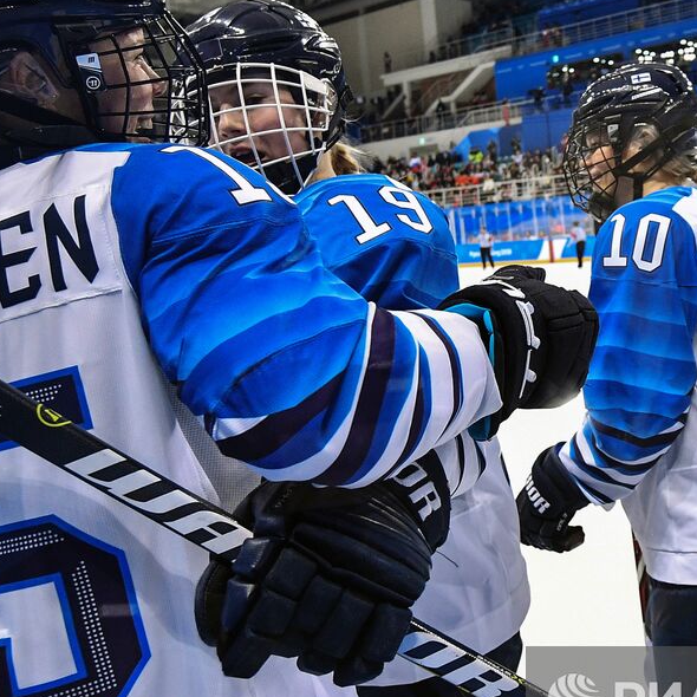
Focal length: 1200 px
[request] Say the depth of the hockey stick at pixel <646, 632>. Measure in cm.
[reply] About 209.3 cm.
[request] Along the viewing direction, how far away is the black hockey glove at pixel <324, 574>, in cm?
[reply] About 102.8 cm.
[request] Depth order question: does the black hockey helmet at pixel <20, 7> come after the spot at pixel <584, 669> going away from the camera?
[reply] Nope.
